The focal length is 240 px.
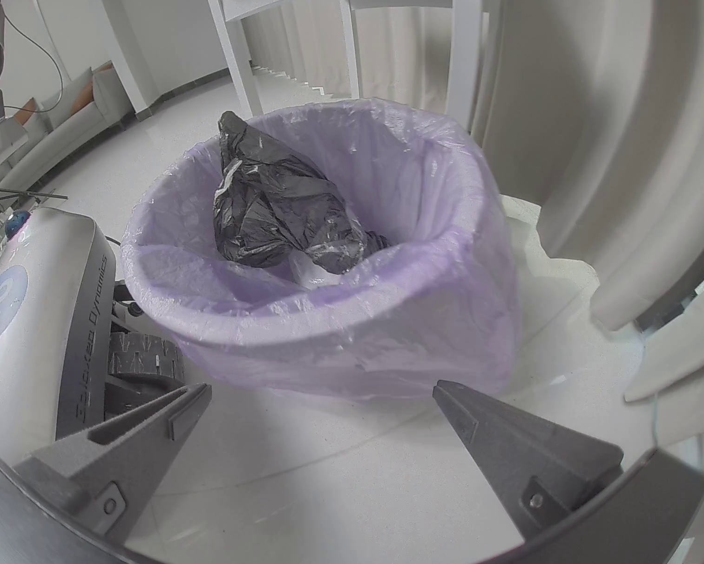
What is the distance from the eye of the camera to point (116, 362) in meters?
0.159

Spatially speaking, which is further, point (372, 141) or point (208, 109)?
point (208, 109)

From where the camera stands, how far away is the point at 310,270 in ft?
0.678

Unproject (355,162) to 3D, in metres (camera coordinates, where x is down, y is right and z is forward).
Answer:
(-0.118, 0.005, 0.226)

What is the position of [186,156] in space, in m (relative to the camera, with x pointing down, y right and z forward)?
(-0.112, -0.146, 0.168)

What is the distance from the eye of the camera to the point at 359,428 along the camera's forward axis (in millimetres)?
268

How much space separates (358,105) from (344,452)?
1.198 ft

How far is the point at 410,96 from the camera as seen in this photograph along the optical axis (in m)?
0.605

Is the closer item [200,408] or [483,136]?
[200,408]

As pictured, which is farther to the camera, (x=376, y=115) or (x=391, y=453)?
(x=391, y=453)

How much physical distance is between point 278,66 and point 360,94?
1240 mm

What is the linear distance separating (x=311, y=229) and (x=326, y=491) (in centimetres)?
28.7

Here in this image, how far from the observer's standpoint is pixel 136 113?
4.168 feet

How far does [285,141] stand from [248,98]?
0.716ft

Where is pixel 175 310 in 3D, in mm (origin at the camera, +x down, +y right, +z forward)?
(13, -76, 88)

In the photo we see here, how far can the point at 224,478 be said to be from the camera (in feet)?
0.739

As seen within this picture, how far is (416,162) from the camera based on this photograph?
0.585 feet

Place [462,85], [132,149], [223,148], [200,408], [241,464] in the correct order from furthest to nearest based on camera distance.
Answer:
[132,149] → [241,464] → [462,85] → [223,148] → [200,408]

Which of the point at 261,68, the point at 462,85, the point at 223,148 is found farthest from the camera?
the point at 261,68

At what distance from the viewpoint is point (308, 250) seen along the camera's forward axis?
0.659 ft

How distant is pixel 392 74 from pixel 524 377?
0.831m

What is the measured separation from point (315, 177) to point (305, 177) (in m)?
0.012

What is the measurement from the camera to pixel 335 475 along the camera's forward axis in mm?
237
